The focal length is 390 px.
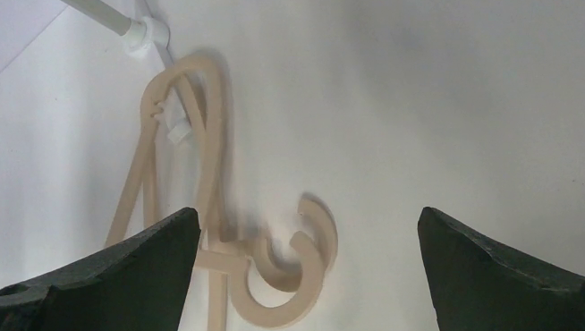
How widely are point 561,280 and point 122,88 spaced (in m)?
0.562

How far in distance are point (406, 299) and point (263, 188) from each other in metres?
0.162

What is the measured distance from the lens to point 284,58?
0.391m

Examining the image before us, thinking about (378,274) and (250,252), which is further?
(250,252)

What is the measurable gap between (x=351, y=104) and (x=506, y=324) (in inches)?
10.61

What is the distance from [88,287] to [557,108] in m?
0.283

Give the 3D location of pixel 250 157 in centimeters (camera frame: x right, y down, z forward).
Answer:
(-4.1, -0.8, 38.3)

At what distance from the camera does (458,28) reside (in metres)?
0.299

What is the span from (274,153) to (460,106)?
17.0 centimetres

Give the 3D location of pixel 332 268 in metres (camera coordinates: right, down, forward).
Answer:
(0.032, 0.083, 0.308)

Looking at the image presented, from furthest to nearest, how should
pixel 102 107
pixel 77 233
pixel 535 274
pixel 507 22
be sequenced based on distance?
1. pixel 102 107
2. pixel 77 233
3. pixel 507 22
4. pixel 535 274

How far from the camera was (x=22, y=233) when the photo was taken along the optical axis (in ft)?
1.972

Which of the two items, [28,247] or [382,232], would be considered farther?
[28,247]

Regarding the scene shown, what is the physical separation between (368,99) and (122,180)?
332mm

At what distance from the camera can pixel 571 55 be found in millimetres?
250

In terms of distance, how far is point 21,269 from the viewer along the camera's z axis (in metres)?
0.579

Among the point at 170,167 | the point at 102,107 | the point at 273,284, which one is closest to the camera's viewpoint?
the point at 273,284

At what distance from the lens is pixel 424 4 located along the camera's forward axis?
1.051ft

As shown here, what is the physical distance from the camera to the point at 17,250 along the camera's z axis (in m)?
0.597

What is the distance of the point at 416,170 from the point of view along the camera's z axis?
28.9 cm

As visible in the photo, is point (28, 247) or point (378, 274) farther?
point (28, 247)

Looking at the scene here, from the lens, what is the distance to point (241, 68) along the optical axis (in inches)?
16.56

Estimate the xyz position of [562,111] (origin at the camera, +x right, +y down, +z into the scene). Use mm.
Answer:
(179, -36, 245)
